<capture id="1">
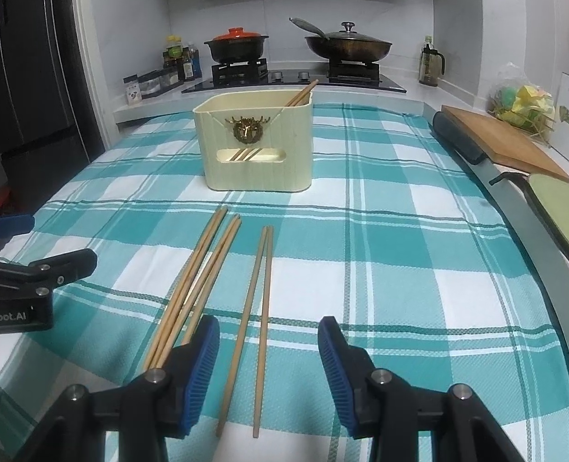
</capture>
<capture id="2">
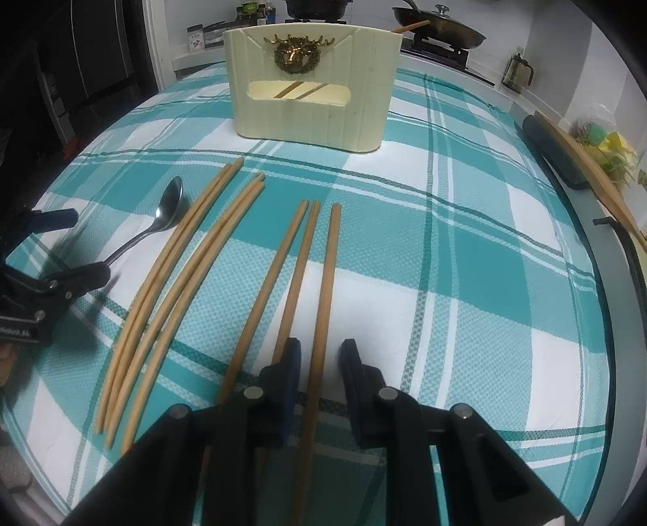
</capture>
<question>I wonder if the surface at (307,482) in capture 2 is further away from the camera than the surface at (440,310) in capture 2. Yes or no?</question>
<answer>No</answer>
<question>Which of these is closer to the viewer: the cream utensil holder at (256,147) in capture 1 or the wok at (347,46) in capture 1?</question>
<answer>It looks like the cream utensil holder is nearer.</answer>
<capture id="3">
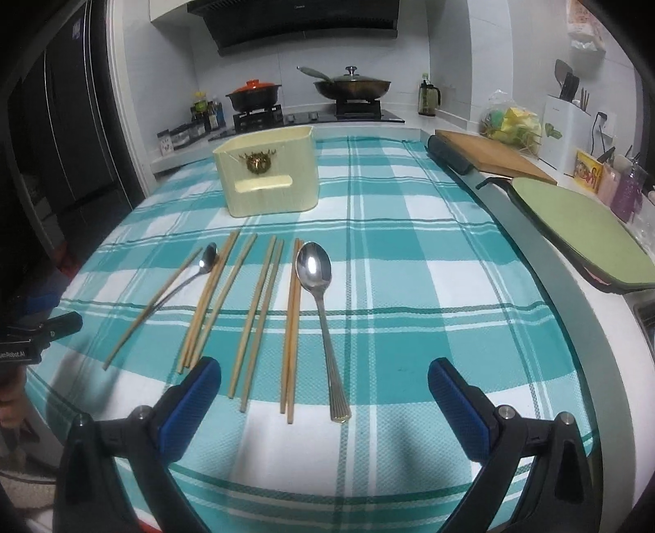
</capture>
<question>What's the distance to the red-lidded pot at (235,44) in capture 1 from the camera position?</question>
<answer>The camera is 85.0 centimetres from the red-lidded pot at (235,44) in capture 1.</answer>
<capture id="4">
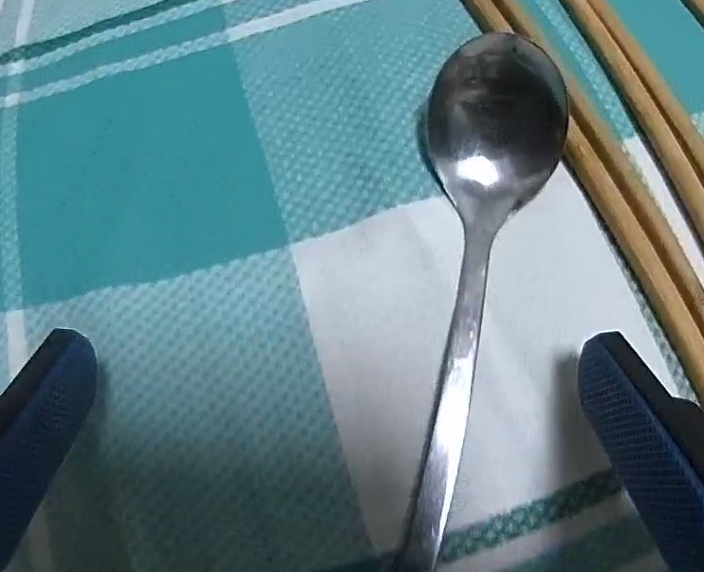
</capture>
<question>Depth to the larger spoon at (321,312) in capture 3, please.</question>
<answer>Close to 25.2 centimetres.</answer>
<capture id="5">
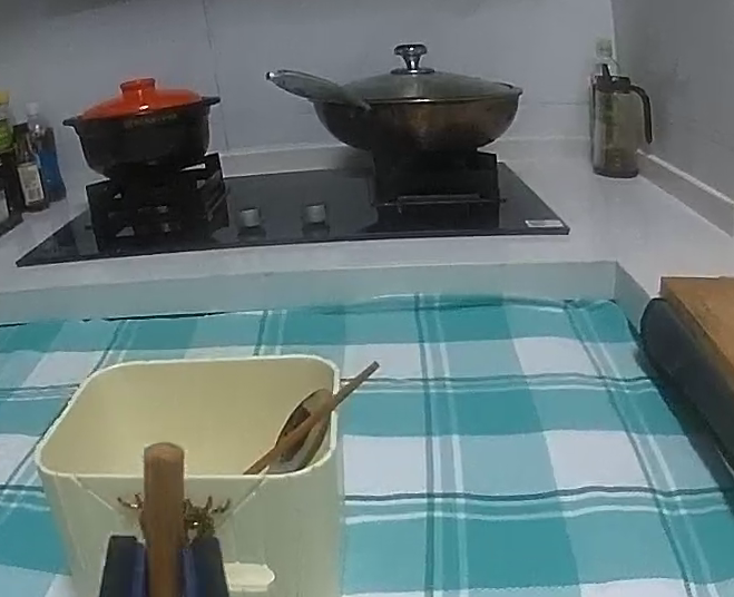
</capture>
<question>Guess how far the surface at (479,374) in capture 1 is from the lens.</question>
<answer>It's roughly 17.4 centimetres from the lens.</answer>
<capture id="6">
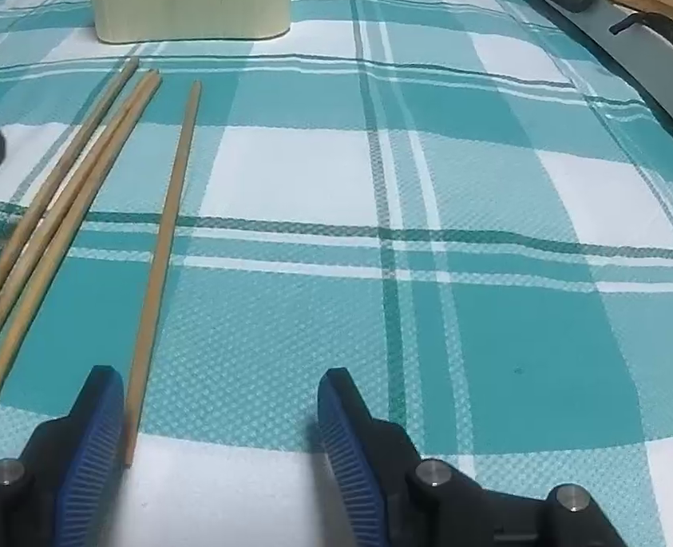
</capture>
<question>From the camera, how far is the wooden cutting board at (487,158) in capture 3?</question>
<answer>Around 37.6 centimetres.</answer>
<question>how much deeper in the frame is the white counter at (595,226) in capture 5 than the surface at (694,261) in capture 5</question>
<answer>My estimate is 13.0 centimetres.</answer>
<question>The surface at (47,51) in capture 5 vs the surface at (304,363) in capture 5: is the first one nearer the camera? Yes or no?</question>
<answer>No</answer>
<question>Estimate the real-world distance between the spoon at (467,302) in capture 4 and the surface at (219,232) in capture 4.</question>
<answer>Roughly 6.2 centimetres in a straight line.</answer>
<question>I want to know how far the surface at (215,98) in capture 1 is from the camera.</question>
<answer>About 41.7 centimetres.</answer>
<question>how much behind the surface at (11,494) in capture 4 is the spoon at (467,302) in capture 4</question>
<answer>Roughly 5.3 centimetres.</answer>
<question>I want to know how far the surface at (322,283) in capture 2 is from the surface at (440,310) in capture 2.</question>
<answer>My estimate is 7.4 centimetres.</answer>
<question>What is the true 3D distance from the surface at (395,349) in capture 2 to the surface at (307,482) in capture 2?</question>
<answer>Somewhere around 8.5 centimetres.</answer>
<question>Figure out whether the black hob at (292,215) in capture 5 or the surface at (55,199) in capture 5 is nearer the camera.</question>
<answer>It looks like the black hob at (292,215) in capture 5 is nearer.</answer>
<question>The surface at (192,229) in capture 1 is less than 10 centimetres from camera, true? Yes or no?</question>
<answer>No</answer>
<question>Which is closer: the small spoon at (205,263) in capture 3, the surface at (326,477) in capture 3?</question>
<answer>I'd say the surface at (326,477) in capture 3.</answer>
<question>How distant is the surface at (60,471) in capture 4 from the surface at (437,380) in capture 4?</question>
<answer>They're about 8.9 centimetres apart.</answer>
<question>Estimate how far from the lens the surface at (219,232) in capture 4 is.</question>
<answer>The camera is 14.1 centimetres from the surface at (219,232) in capture 4.</answer>
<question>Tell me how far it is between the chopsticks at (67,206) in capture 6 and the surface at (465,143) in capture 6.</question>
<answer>I'd say 20.8 centimetres.</answer>
